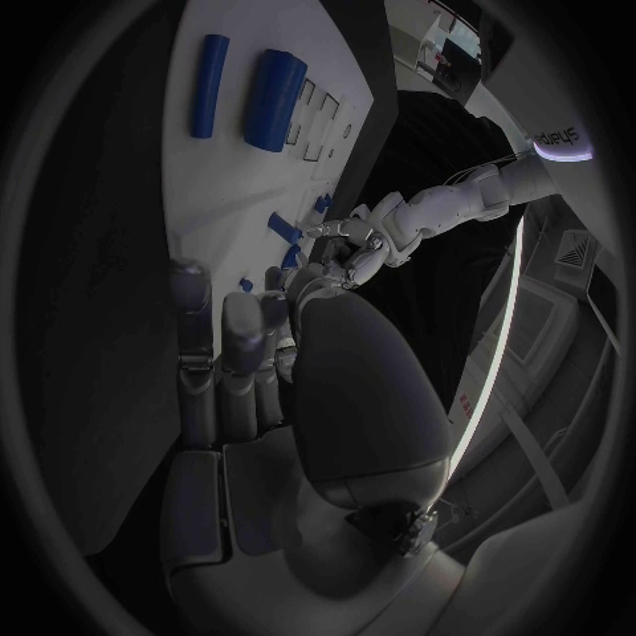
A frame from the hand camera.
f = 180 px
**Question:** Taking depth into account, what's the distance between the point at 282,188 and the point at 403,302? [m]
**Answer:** About 0.903 m.

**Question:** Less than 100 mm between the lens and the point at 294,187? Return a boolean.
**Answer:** false

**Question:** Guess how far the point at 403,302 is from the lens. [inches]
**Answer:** 36.2 in.

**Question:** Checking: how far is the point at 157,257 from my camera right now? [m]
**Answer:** That's 0.105 m.

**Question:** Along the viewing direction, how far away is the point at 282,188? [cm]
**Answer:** 19.6 cm from the camera.

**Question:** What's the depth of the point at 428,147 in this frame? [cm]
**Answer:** Maybe 89.4 cm.

